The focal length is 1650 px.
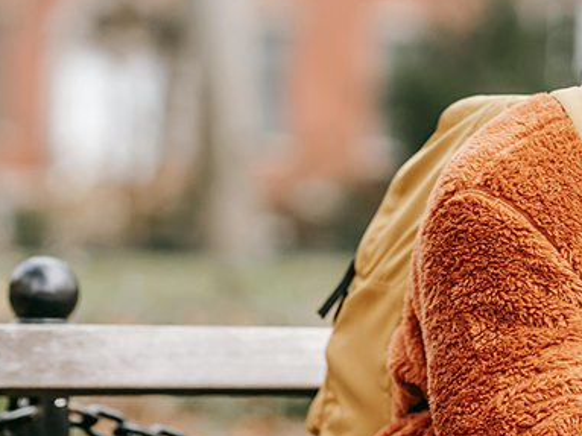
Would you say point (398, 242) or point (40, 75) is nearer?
point (398, 242)

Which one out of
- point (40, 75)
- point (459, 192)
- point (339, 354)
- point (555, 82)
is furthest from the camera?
point (40, 75)

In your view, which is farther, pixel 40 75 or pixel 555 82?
pixel 40 75

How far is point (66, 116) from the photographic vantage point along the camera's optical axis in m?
25.4

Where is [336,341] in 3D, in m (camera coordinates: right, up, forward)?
(0.06, -0.17, 2.27)

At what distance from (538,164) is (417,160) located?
36 centimetres

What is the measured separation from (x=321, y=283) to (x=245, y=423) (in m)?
2.76

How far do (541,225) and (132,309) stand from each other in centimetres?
499

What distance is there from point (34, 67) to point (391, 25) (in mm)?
5371

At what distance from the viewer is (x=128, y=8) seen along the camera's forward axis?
58.5 feet

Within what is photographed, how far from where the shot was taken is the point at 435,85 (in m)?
18.2

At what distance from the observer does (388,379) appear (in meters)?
2.21

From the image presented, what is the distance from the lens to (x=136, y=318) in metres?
6.63

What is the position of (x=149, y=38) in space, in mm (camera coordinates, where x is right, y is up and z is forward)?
(-1679, 2158, 20279)

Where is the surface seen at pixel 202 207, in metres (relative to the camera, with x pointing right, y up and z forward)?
(-0.68, 0.08, 13.07)

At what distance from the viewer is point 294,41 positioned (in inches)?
1006

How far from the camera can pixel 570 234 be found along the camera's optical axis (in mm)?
1908

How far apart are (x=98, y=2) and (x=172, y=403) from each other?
20.0 meters

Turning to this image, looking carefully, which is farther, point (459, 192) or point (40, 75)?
point (40, 75)

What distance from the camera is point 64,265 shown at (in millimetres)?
2728

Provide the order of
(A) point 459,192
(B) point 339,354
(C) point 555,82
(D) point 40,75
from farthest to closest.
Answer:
(D) point 40,75, (C) point 555,82, (B) point 339,354, (A) point 459,192

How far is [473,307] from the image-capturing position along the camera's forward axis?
1.87 m

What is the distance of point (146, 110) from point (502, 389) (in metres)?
21.8
